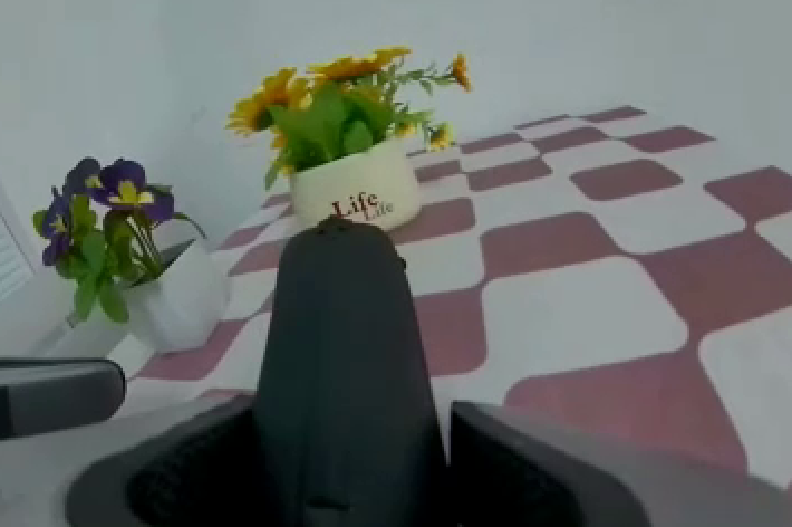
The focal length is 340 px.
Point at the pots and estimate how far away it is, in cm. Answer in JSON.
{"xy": [358, 195], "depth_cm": 28.3}
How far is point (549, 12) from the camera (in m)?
0.413
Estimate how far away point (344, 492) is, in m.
0.073
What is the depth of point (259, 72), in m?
0.552
